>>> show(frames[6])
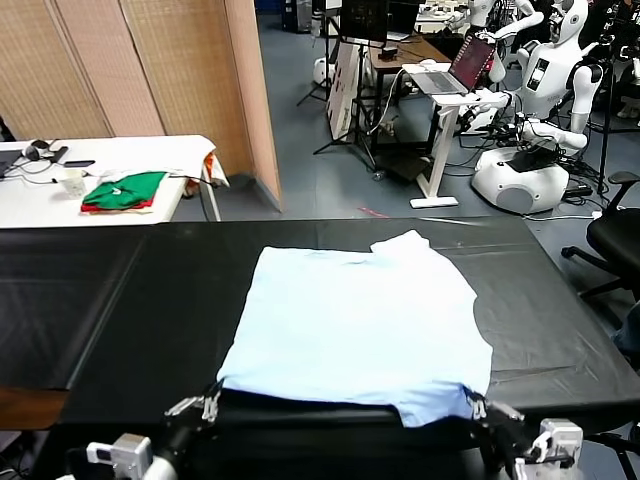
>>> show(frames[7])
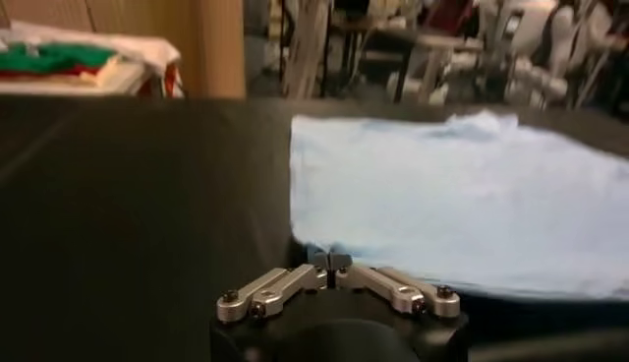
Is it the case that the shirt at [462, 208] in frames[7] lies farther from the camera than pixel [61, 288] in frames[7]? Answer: yes
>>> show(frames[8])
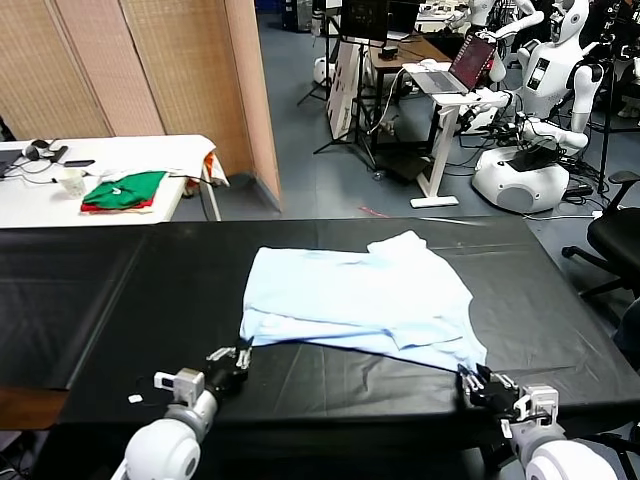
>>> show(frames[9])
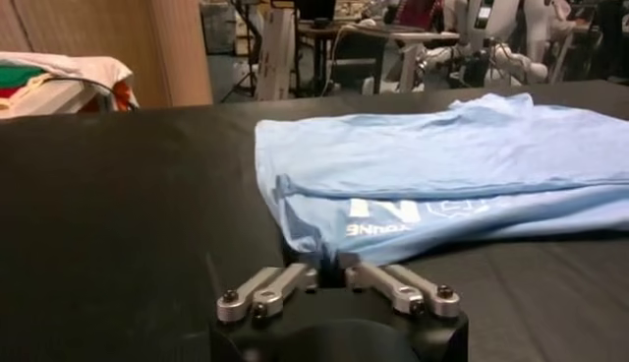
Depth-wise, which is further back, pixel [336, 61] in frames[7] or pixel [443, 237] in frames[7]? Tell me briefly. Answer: Pixel [336, 61] in frames[7] sits farther back.
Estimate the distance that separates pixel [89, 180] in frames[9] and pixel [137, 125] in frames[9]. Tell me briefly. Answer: It's about 15.4 cm.
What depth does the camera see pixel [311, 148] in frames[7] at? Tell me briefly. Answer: Somewhere near 51.0 cm.
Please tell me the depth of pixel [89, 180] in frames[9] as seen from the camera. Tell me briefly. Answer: It's about 32.7 cm away.
